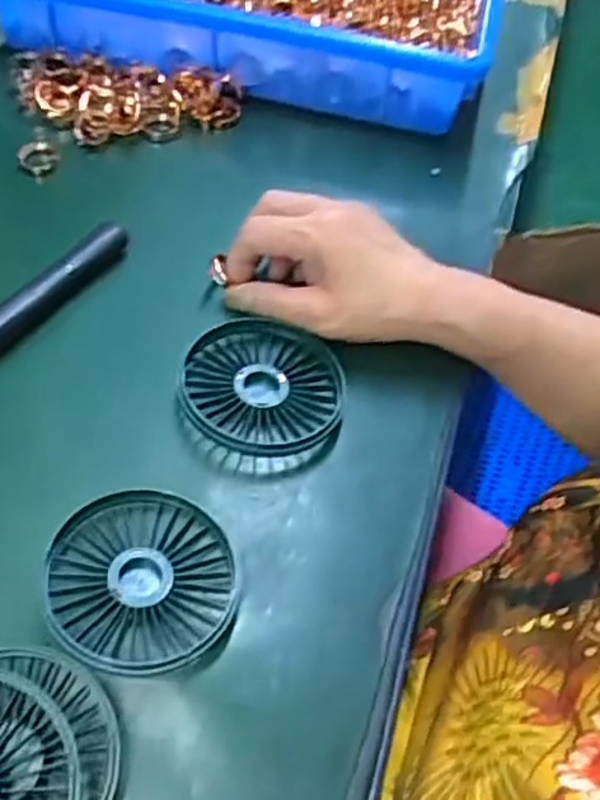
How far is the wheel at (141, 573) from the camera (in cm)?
33.6
